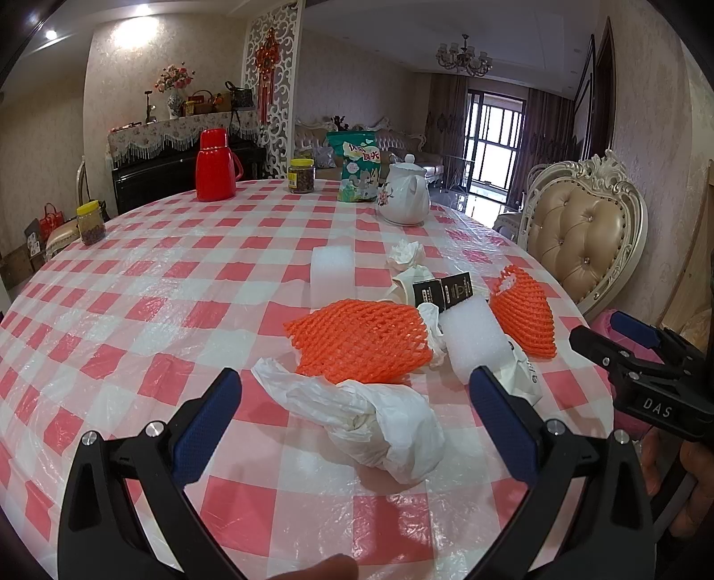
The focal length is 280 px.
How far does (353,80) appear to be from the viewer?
134.04 inches

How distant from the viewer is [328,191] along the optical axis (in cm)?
87.2

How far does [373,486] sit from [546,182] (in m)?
1.059

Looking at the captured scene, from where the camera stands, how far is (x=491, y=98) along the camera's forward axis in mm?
3928

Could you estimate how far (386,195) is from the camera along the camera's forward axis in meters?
0.604

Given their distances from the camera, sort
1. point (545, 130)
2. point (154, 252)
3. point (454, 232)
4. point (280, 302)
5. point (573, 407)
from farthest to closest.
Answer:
1. point (545, 130)
2. point (454, 232)
3. point (154, 252)
4. point (280, 302)
5. point (573, 407)

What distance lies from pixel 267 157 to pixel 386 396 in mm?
2890

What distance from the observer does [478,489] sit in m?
0.161

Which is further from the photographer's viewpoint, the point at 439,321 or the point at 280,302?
the point at 280,302

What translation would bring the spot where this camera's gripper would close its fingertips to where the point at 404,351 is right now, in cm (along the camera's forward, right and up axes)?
(9.4, 4.0, -1.4)

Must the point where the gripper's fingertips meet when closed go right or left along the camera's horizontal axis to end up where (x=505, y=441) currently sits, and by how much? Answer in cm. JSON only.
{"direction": "right", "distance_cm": 5.1}

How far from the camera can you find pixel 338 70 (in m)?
3.116

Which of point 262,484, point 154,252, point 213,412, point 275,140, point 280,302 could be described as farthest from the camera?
point 275,140

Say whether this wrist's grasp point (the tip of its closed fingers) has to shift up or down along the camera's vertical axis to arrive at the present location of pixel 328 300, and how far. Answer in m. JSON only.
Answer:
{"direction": "up", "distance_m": 0.027}

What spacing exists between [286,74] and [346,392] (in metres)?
2.743

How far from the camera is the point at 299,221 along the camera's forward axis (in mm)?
614

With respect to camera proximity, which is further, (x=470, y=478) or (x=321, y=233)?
(x=321, y=233)

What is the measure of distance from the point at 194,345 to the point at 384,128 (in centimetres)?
526.7

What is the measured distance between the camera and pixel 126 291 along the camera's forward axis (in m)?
0.341

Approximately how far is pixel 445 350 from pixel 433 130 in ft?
19.651

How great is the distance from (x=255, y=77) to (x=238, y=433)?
10.344ft

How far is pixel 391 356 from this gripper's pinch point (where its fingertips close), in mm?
97

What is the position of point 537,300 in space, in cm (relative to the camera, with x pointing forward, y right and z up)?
(27.8, 21.7, -0.9)

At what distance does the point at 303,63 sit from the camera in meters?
2.678

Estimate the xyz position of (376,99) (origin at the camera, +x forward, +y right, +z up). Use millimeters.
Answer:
(3955, 350, 3403)

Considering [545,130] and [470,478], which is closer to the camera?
[470,478]

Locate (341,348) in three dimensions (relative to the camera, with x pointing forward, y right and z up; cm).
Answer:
(22.0, -1.2, -4.5)
